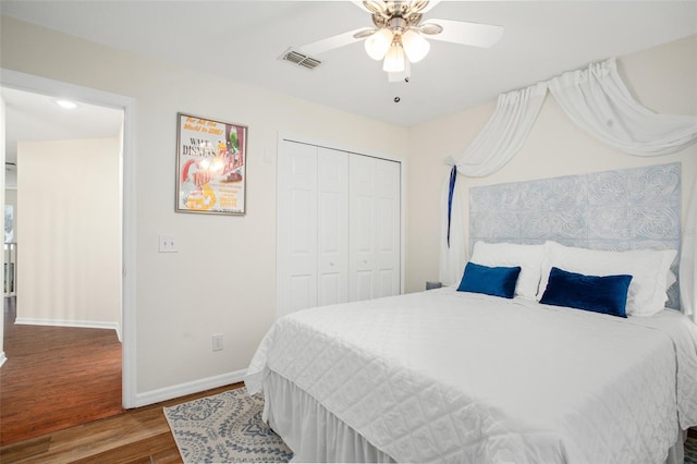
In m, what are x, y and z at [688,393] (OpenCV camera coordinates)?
(1.70, 0.81, 1.68)

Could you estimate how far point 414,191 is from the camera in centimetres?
405

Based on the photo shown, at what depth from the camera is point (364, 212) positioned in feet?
12.2

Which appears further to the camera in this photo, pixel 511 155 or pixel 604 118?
pixel 511 155

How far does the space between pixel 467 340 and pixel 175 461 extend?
5.43 ft

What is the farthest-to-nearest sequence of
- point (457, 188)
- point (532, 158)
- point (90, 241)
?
point (90, 241), point (457, 188), point (532, 158)

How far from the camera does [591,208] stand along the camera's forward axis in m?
2.60

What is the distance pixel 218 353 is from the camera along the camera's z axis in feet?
9.00

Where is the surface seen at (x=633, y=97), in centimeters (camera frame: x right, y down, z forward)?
(205, -97, 243)

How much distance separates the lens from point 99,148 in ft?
15.2

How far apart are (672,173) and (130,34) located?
145 inches

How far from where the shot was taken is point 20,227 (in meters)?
4.60

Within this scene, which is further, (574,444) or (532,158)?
(532,158)

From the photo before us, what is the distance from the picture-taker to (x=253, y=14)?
6.59ft

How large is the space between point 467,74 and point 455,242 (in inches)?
62.3

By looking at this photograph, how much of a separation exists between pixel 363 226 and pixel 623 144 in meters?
2.30

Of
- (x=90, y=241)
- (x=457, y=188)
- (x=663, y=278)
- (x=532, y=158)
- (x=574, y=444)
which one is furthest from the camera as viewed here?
(x=90, y=241)

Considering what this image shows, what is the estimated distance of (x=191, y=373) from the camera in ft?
8.60

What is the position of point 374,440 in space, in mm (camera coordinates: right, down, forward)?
(100, 815, 1318)

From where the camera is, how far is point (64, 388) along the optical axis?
267cm

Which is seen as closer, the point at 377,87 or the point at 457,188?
the point at 377,87

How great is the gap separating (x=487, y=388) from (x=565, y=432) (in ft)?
0.75

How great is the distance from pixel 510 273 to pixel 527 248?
0.99ft
